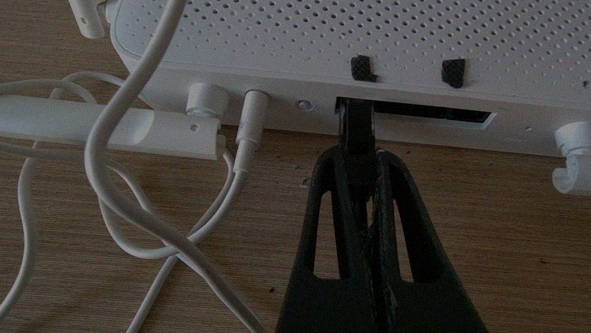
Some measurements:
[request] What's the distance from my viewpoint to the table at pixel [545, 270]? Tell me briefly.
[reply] 13.4 cm from the camera.
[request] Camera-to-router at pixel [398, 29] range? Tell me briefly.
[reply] About 13.2 cm from the camera.
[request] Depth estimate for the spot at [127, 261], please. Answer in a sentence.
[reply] Its depth is about 13.7 cm.
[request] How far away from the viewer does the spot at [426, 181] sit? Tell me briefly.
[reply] Estimated at 14.8 cm.
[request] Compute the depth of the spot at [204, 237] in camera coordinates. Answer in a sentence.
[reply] The spot at [204, 237] sits about 12.8 cm away.
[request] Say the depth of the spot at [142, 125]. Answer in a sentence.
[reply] The depth is 13.0 cm.
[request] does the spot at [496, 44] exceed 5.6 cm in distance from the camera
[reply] yes
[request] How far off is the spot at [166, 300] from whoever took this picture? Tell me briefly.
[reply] Estimated at 13.1 cm.
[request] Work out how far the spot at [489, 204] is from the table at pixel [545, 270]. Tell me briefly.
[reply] Somewhere around 3.0 cm.
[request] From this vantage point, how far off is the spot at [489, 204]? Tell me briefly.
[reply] Somewhere near 14.4 cm.
